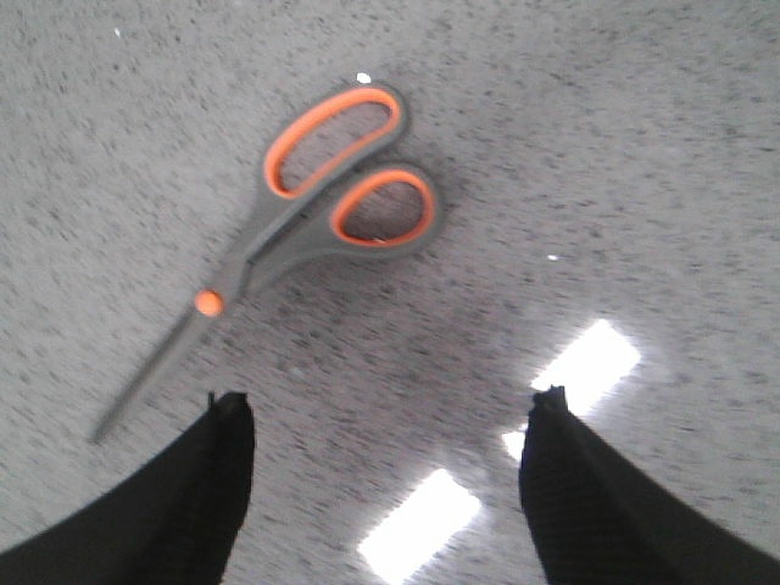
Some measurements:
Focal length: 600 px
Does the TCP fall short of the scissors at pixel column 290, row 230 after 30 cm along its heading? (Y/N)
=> N.
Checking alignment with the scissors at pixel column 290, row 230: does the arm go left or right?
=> Left.
